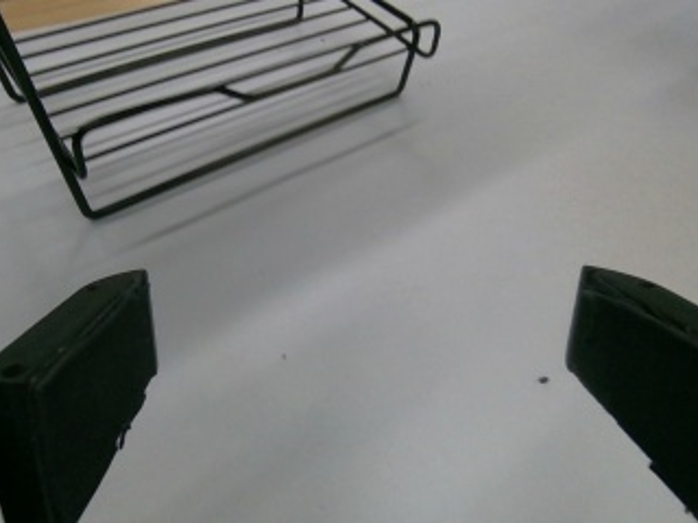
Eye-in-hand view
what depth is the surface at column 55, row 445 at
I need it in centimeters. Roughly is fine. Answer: It's 6 cm away.
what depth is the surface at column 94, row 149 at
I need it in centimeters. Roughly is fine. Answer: It's 23 cm away.
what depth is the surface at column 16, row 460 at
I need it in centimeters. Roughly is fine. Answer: It's 6 cm away.
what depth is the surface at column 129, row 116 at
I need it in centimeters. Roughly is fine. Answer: It's 23 cm away.
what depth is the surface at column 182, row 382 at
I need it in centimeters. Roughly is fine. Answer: It's 16 cm away.
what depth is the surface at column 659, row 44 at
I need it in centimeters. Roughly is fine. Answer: It's 39 cm away.
